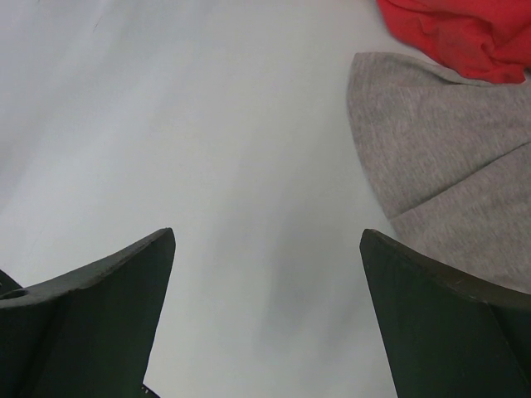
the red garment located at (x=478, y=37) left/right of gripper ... right
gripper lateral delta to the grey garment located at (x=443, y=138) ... 0.132 meters right
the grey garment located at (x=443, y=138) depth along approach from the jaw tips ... 0.108 meters
